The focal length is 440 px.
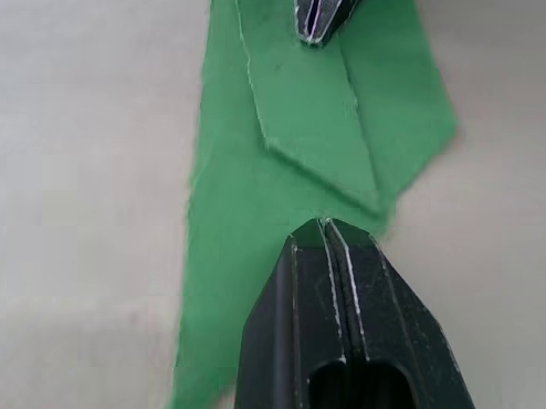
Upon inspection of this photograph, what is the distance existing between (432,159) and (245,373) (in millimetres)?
87

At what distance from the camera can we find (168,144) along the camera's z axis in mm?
126

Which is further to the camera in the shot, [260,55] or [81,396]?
[260,55]

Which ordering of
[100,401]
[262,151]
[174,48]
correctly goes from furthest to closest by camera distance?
[174,48] → [262,151] → [100,401]

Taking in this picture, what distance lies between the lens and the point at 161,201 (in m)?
0.115

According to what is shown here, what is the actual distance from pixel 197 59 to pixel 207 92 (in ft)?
0.061

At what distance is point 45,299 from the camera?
0.105 m

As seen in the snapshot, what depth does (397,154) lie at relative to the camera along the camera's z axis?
12.1cm

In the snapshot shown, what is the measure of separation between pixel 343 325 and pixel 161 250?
6.0 cm

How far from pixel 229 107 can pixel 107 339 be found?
2.76 inches

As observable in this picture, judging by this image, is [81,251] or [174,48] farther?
[174,48]

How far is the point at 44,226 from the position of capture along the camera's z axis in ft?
0.379

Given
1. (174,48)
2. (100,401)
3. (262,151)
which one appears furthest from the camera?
(174,48)

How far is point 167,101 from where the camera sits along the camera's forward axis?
0.444ft

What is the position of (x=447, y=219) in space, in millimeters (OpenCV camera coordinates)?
(46, 4, 114)

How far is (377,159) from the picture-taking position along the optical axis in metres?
0.119

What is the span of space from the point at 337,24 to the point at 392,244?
7.2 centimetres

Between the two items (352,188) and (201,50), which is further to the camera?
(201,50)

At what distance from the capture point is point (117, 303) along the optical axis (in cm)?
10.3

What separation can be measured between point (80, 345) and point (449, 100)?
123 millimetres

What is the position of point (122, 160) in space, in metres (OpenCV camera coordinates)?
(-0.043, -0.012, 0.125)

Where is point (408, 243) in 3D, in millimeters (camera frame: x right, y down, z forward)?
(35, 10, 110)

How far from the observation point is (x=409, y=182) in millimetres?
118
